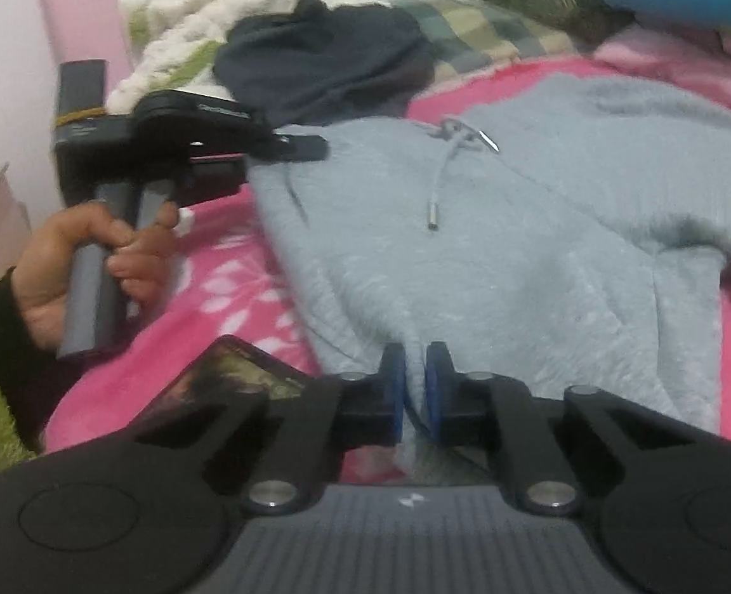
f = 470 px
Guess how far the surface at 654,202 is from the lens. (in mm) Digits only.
255
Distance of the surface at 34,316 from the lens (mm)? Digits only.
235
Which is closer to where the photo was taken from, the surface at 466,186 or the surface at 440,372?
surface at 440,372
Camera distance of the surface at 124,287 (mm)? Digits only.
253
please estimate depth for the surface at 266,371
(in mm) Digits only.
230
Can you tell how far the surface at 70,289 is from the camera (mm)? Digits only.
240
